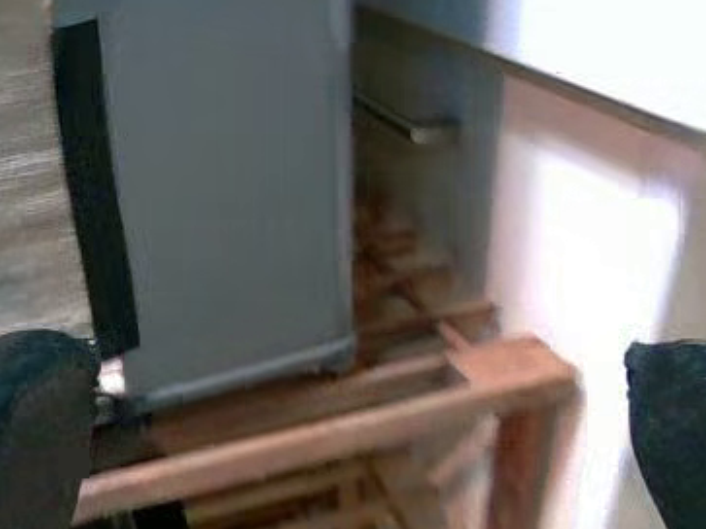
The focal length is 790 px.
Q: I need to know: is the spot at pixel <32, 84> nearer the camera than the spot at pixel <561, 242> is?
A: Yes
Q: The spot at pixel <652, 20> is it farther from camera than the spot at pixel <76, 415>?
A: Yes
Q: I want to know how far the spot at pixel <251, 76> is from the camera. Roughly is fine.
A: 28 cm from the camera.
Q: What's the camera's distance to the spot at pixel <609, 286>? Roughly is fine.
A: 37 cm or so.
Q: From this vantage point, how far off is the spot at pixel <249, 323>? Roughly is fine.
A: Looks like 33 cm.
